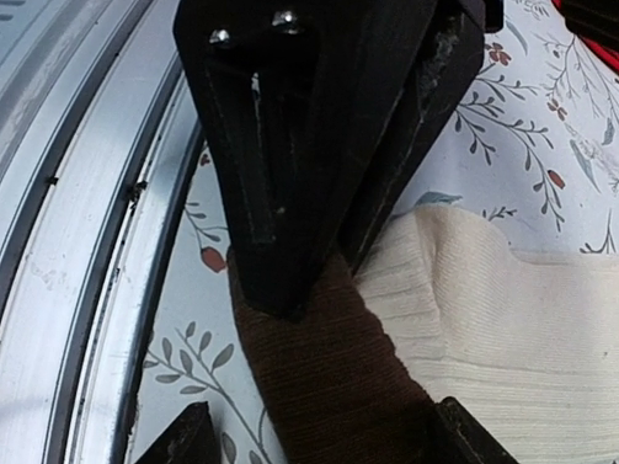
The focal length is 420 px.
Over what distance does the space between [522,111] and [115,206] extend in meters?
0.187

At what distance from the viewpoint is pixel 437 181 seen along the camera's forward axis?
0.498 feet

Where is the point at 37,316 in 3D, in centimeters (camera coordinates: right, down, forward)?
(-7.6, 2.5, 9.9)

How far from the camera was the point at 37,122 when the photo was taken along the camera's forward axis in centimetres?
12.1

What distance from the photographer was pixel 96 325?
0.104 meters

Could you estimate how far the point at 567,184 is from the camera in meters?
0.173

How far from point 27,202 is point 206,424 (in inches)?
3.35

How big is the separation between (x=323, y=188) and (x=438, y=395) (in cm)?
7.2

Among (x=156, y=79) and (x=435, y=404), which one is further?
(x=156, y=79)

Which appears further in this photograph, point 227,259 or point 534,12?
point 534,12

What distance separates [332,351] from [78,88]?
0.125m

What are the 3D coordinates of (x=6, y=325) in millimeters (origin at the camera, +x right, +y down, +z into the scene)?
(-85, 28, 95)

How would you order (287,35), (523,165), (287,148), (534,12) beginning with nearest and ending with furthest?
1. (287,35)
2. (287,148)
3. (523,165)
4. (534,12)

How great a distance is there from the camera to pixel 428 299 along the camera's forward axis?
4.55 inches

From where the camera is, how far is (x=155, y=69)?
143 mm

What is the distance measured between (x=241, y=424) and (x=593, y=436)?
0.410ft

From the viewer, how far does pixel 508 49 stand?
20.9cm

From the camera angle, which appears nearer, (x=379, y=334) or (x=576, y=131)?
(x=379, y=334)

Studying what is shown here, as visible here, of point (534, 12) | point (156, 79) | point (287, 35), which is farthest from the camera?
point (534, 12)

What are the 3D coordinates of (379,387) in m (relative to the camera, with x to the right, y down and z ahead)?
(0.016, 0.035, 0.090)

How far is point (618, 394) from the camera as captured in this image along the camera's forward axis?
125 mm

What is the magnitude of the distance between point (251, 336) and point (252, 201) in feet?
0.105

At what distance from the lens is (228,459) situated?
98mm
